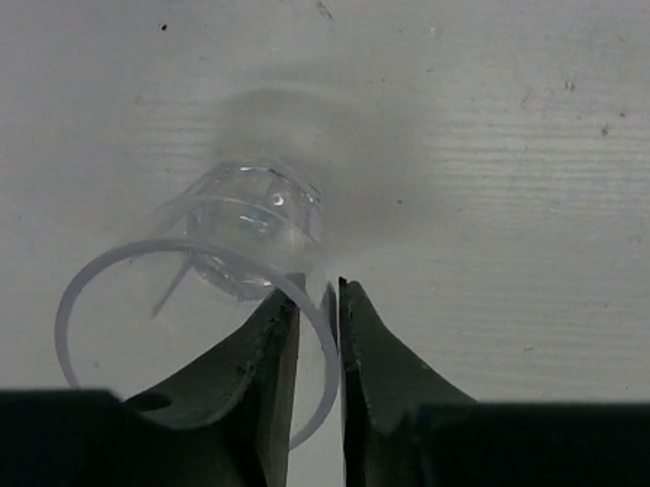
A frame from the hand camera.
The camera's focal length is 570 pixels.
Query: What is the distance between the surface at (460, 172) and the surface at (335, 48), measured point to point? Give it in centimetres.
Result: 5.3 centimetres
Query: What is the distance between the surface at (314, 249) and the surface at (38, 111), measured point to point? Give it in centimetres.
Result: 9.8 centimetres
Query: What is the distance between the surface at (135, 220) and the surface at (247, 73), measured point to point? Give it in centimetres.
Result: 6.5 centimetres
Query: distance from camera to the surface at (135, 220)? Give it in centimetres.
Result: 19.5 centimetres
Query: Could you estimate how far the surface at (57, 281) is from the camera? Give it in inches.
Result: 8.3 inches
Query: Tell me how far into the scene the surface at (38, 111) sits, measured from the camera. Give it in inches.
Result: 7.1 inches
